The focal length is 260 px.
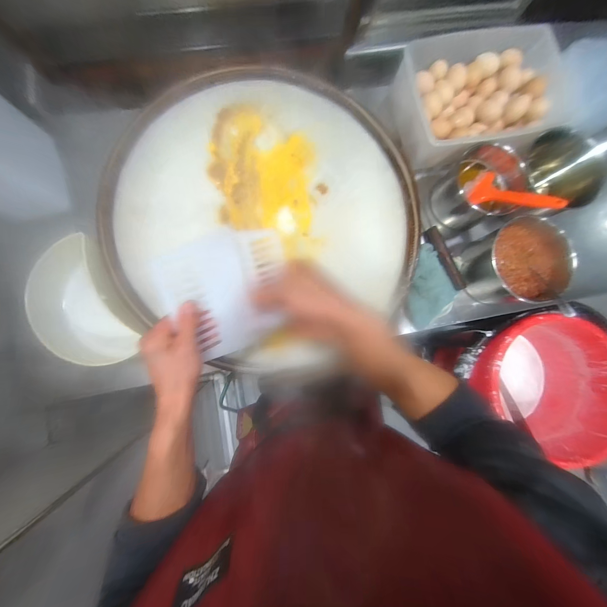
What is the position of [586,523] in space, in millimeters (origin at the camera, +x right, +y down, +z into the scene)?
(197, 153, 181)

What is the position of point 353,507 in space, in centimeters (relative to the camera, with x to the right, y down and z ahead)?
(4.5, 18.1, 23.1)

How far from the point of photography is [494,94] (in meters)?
0.593

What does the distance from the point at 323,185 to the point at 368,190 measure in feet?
0.313

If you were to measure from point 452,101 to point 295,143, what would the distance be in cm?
37.3

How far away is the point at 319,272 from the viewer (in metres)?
0.516

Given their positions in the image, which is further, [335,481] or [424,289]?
[424,289]

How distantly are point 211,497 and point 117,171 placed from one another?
0.572 meters

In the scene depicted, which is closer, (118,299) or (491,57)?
(118,299)

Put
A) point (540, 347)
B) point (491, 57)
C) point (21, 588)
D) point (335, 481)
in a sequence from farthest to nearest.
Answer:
1. point (540, 347)
2. point (491, 57)
3. point (21, 588)
4. point (335, 481)

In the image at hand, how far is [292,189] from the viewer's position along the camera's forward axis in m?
0.552

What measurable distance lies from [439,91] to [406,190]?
0.772ft

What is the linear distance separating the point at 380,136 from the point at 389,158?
0.047m

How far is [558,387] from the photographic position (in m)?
0.770

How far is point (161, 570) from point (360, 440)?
0.228 meters

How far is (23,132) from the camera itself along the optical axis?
471 millimetres

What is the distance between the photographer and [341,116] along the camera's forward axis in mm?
559

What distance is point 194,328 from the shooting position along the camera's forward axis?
32.5cm

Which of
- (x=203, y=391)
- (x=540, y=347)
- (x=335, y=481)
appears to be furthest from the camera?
(x=203, y=391)

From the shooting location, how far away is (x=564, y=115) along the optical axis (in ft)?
2.007

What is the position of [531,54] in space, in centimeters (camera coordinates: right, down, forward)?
(50.7, -55.4, 58.1)

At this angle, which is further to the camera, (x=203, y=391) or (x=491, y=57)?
(x=203, y=391)

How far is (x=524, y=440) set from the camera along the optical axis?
0.294m
